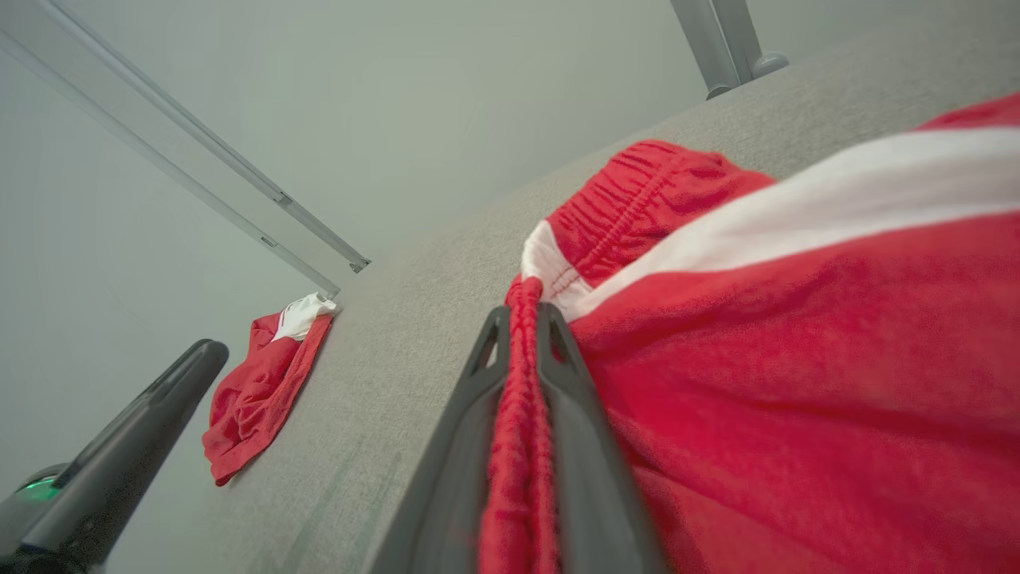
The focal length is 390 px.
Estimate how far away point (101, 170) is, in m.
0.763
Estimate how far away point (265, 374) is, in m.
0.401
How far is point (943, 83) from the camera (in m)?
0.159
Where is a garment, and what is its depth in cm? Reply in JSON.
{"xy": [256, 391], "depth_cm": 38.1}
